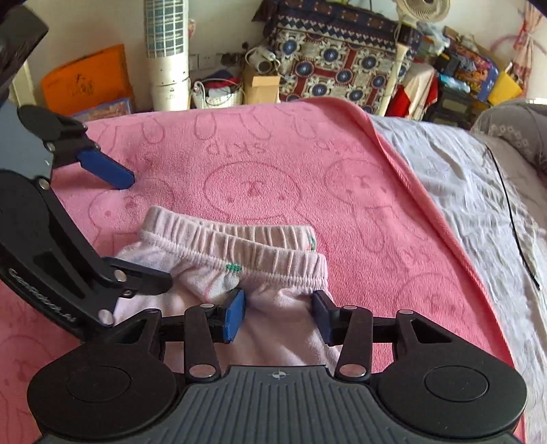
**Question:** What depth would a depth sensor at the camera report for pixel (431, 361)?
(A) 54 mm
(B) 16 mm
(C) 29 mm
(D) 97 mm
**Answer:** A

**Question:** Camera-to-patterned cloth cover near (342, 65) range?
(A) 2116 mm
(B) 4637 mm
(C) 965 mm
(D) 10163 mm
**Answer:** C

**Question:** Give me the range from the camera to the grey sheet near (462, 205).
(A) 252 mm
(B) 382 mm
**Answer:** A

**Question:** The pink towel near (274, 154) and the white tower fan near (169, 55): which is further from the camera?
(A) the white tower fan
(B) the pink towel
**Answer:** A

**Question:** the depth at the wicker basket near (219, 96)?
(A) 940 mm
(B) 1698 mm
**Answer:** A

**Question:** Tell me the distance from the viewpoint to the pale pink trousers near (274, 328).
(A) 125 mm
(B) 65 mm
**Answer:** A

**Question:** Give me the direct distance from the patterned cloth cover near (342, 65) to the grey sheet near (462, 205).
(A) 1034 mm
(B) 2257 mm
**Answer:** A

